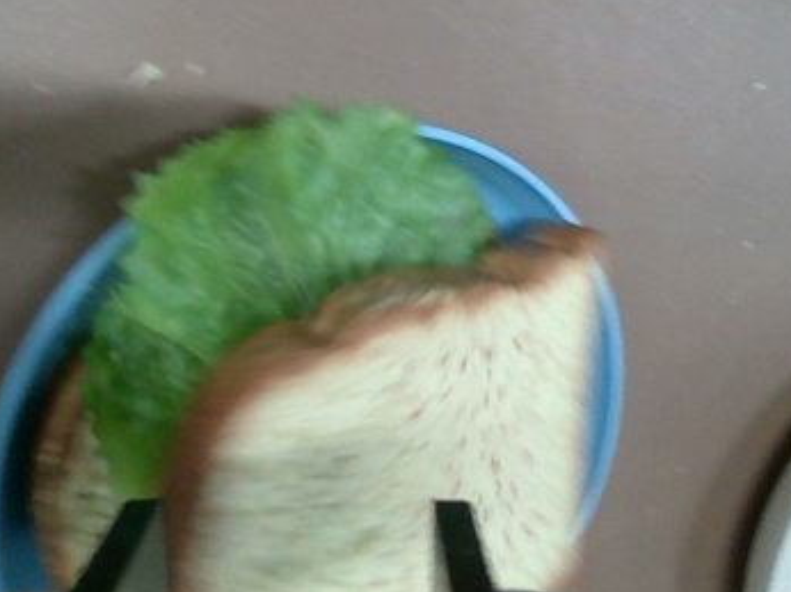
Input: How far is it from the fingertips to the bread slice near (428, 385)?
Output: About 4.1 centimeters straight-line.
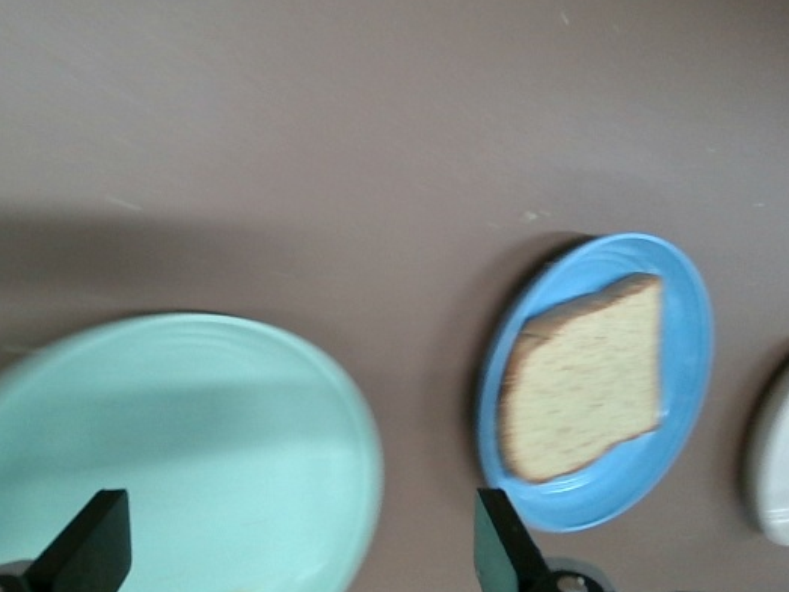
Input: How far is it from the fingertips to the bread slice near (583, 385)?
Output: About 24.8 centimeters straight-line.
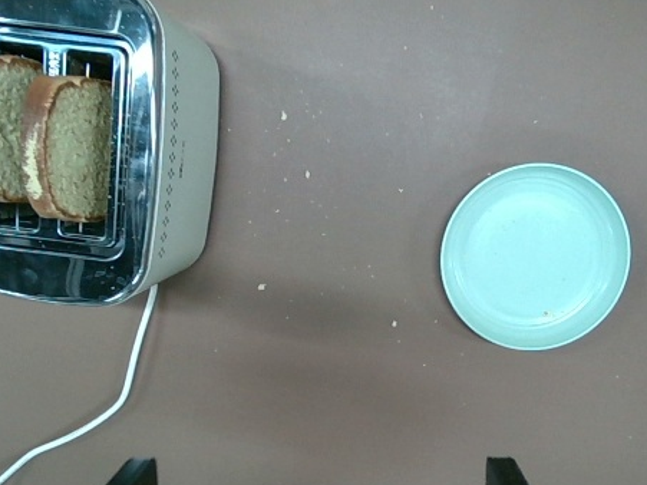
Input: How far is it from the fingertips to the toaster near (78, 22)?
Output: About 38.0 centimeters straight-line.
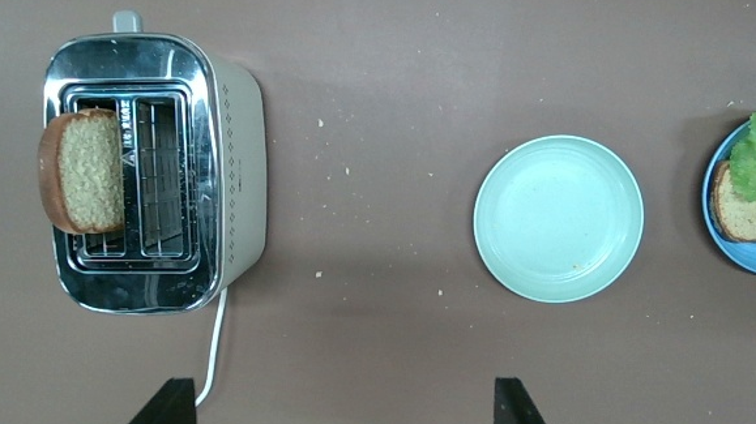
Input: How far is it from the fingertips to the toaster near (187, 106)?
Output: About 33.3 centimeters straight-line.
